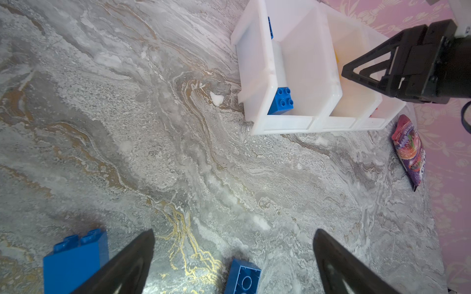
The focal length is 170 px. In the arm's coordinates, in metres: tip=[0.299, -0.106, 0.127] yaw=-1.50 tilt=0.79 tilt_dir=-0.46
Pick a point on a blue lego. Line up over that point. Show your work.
Blue lego: pixel (77, 257)
Where the gripper would land: (187, 208)
Error right in the image: about -0.088 m
Error up in the image: about -0.024 m
Image right, in the arm's axes = (cos(yaw), sin(yaw)) = (cos(-1.50), sin(-1.50)) = (0.071, -0.997)
Image up, in the arm's axes = (-sin(yaw), cos(yaw)) = (0.997, 0.071)
Move = error right * image right + error up * image up = -0.088 * (0.071, -0.997) + (-0.024) * (0.997, 0.071) = (-0.030, 0.086) m
New position = tip + move = (0.299, -0.106) + (-0.030, 0.086) = (0.269, -0.020) m
Length of the move = sqrt((-0.030)^2 + 0.086^2) = 0.091 m
Lined up before moving (within 0.02 m)? 0.091 >= 0.02, so no
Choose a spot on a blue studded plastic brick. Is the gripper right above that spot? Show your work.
Blue studded plastic brick: pixel (244, 273)
Where the gripper would land: (187, 208)
Error right in the image: about 0.066 m
Error up in the image: about -0.072 m
Image right, in the arm's axes = (cos(yaw), sin(yaw)) = (cos(-1.50), sin(-1.50)) = (0.071, -0.997)
Image up, in the arm's axes = (-sin(yaw), cos(yaw)) = (0.997, 0.071)
Move = error right * image right + error up * image up = 0.066 * (0.071, -0.997) + (-0.072) * (0.997, 0.071) = (-0.067, -0.071) m
New position = tip + move = (0.299, -0.106) + (-0.067, -0.071) = (0.232, -0.177) m
Length of the move = sqrt((-0.067)^2 + (-0.071)^2) = 0.098 m
Lined up (within 0.02 m)? 0.098 >= 0.02, so no
